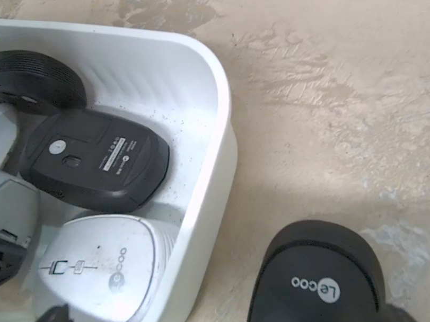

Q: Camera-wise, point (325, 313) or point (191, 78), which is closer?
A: Point (325, 313) is the nearer one.
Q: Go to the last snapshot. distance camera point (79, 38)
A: Approximately 23.0 cm.
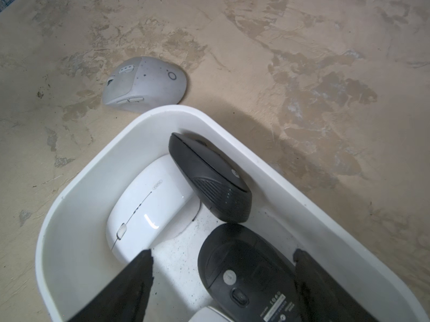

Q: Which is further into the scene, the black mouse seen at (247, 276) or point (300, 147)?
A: My answer is point (300, 147).
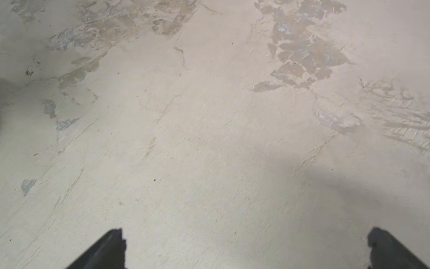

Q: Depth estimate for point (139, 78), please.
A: Somewhere near 35.0 cm.
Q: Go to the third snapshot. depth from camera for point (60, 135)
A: Depth: 34.1 cm.
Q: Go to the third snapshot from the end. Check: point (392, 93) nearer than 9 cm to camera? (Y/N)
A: N.
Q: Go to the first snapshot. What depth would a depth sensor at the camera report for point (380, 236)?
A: 18.9 cm.
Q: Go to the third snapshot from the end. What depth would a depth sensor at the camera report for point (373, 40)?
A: 23.3 cm.
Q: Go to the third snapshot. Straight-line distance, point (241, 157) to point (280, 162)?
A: It's about 4.1 cm.
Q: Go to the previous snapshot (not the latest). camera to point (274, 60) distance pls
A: 23.4 cm or so.
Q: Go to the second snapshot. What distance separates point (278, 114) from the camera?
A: Point (278, 114) sits about 21.1 cm away.
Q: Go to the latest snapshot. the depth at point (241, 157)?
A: That's 27.1 cm.
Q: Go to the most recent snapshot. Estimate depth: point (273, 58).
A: It's 31.2 cm away.
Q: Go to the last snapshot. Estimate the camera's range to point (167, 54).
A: Roughly 35.8 cm.
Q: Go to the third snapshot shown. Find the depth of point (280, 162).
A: About 25.8 cm.
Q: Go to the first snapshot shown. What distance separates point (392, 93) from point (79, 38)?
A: Roughly 20.1 cm in a straight line.
